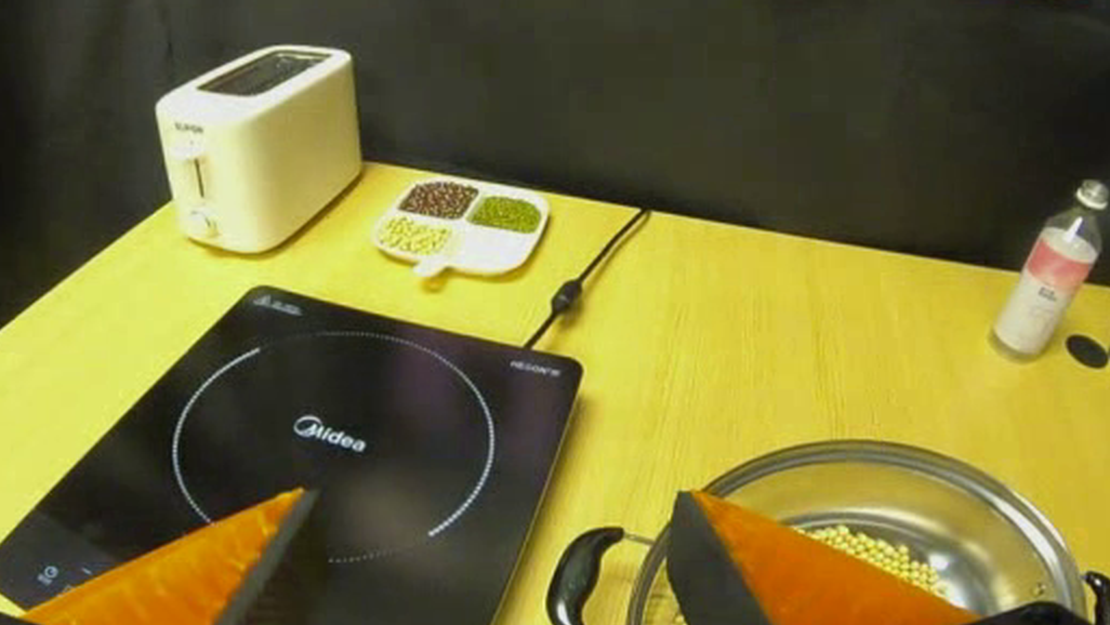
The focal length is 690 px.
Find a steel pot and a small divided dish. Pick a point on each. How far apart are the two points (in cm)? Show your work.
Steel pot: pixel (955, 513), depth: about 30.0 cm
Small divided dish: pixel (461, 228), depth: about 65.4 cm
Gap in the image plane: about 34.9 cm
Depth gap = 65.4 - 30.0 = 35.4 cm
Distance = sqrt(gap in the image plane^2 + depth gap^2) = sqrt(34.9^2 + 35.4^2) = 49.7 cm
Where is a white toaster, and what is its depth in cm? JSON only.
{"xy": [258, 145], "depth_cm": 56.4}
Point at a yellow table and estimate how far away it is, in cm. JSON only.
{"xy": [825, 351], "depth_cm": 50.9}
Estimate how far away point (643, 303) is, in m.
0.57
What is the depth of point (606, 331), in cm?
54.0
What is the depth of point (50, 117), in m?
0.67
